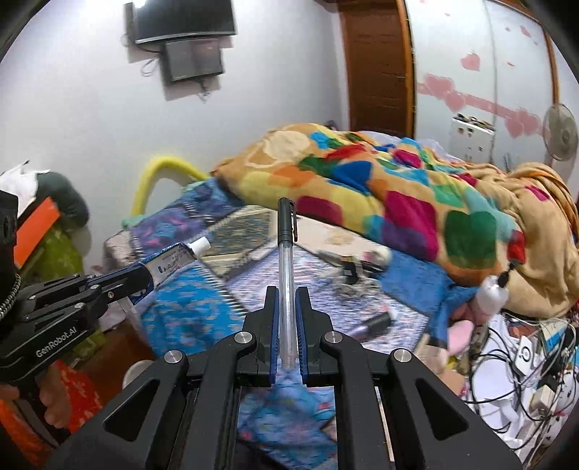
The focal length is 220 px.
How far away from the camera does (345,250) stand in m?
0.43

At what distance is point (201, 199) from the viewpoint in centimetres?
70.6

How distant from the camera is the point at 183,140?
47.29 inches

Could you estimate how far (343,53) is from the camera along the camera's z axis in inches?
77.46

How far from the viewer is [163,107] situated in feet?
3.29

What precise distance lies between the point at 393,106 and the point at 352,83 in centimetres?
60.2

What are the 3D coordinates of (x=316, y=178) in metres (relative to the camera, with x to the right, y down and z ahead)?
(0.094, -0.172, 0.605)

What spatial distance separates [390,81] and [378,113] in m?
0.46

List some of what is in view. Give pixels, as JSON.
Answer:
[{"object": "clear pen", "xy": [287, 274]}]

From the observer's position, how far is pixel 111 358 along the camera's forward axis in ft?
2.30

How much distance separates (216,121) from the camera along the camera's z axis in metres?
1.33

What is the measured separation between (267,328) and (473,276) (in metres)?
0.48

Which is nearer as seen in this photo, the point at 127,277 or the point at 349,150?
the point at 127,277

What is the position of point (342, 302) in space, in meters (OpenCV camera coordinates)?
(0.097, 0.101, 0.340)

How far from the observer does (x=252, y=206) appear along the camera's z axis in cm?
62.9

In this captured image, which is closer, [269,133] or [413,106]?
[269,133]

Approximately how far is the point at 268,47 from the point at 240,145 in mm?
931

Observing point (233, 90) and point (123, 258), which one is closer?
point (123, 258)
